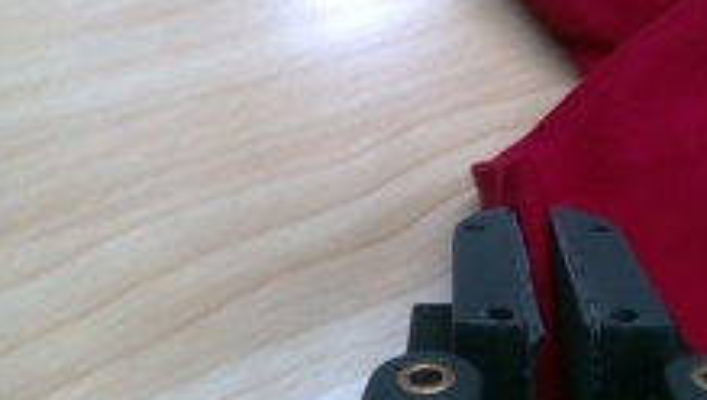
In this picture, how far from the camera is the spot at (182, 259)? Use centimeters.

18.4cm

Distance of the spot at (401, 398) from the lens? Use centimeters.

6.9cm

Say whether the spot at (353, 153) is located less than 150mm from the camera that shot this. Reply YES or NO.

NO

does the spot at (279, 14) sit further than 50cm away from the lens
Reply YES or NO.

NO

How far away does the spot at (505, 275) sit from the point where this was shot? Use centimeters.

8.9cm

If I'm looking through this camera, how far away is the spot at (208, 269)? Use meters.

0.181m

